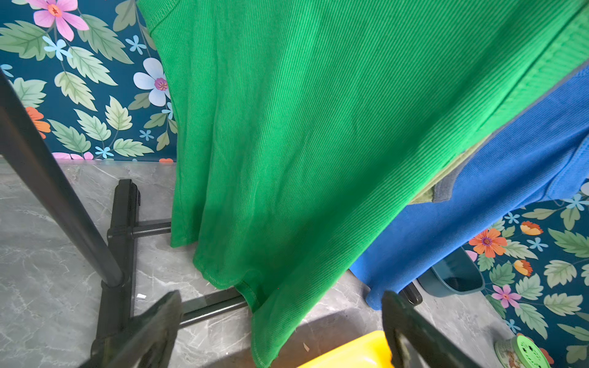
distance left right from fingers to the blue fabric at column 524, row 182 in cm?
Right 28.8 centimeters.

How far forward of the tool tip is the blue fabric at column 524, row 182, along the tool axis in cm?
15.9 centimeters.

